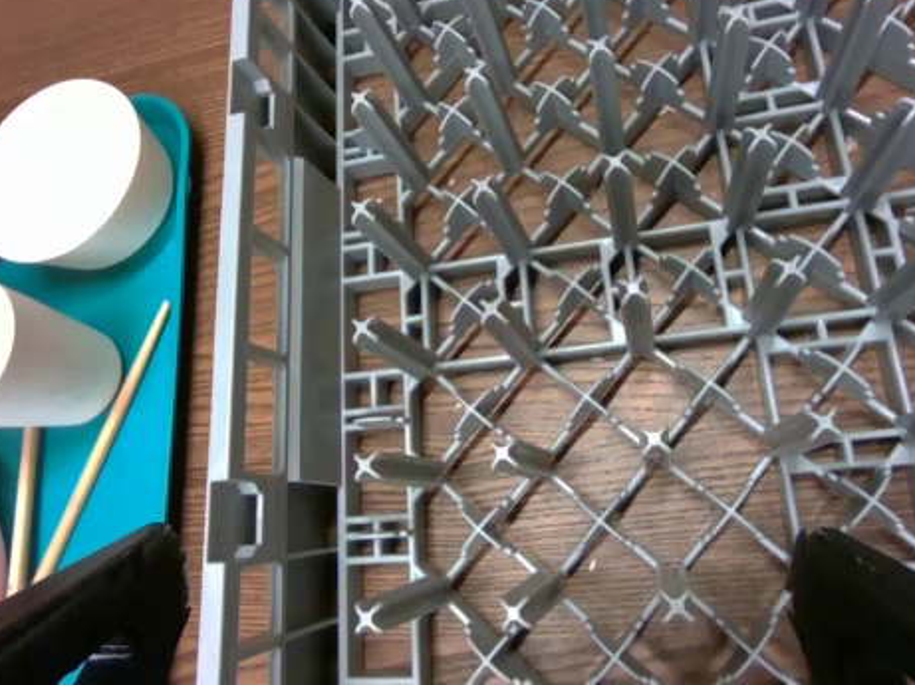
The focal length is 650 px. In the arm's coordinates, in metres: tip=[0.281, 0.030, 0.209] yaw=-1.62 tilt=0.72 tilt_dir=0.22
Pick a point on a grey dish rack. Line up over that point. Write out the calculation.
Grey dish rack: pixel (854, 237)
Going straight down, the gripper lands at: (594, 518)
Gap right in the picture: about 0.122 m
Gap up in the picture: about 0.125 m
Picture right, in the arm's axes = (cos(yaw), sin(yaw)) = (cos(-1.62), sin(-1.62)) = (-0.049, -0.999)
Picture up, in the arm's axes = (-sin(yaw), cos(yaw)) = (0.999, -0.049)
Move = gap right * picture right + gap up * picture up = 0.122 * (-0.049, -0.999) + 0.125 * (0.999, -0.049) = (0.119, -0.128) m
Goal = tip + move = (0.281, 0.030) + (0.119, -0.128) = (0.400, -0.098) m
Length of the move = sqrt(0.119^2 + (-0.128)^2) = 0.175 m
Lined up before the move (within 0.02 m)? 0.175 >= 0.02, so no
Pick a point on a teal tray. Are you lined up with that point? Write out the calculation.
Teal tray: pixel (112, 296)
Going straight down, the gripper lands at: (594, 518)
Gap right in the picture: about -0.298 m
Gap up in the picture: about 0.129 m
Picture right, in the arm's axes = (cos(yaw), sin(yaw)) = (cos(-1.62), sin(-1.62)) = (-0.049, -0.999)
Picture up, in the arm's axes = (-sin(yaw), cos(yaw)) = (0.999, -0.049)
Move = gap right * picture right + gap up * picture up = -0.298 * (-0.049, -0.999) + 0.129 * (0.999, -0.049) = (0.143, 0.291) m
Goal = tip + move = (0.281, 0.030) + (0.143, 0.291) = (0.424, 0.321) m
Length of the move = sqrt(0.143^2 + 0.291^2) = 0.324 m
Lined up (within 0.02 m)? 0.324 >= 0.02, so no
